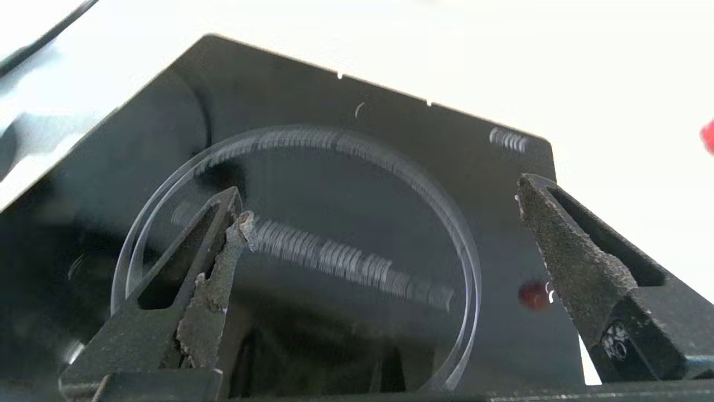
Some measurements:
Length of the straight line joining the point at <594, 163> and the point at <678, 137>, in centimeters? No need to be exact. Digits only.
10
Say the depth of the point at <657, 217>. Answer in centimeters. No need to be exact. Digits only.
25
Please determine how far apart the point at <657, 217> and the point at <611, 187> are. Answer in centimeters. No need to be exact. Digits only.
4
